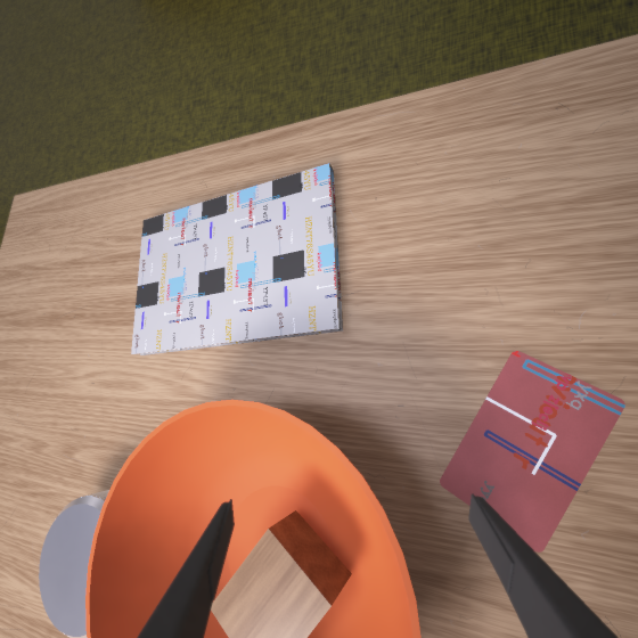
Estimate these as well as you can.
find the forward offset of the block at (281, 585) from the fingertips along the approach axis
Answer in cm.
~4.4 cm
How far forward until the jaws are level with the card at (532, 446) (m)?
~0.065 m
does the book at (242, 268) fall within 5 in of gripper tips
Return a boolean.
False
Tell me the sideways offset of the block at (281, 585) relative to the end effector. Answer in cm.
Left by 2.8 cm
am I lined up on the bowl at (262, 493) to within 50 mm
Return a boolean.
False
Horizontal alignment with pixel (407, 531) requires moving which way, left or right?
Right
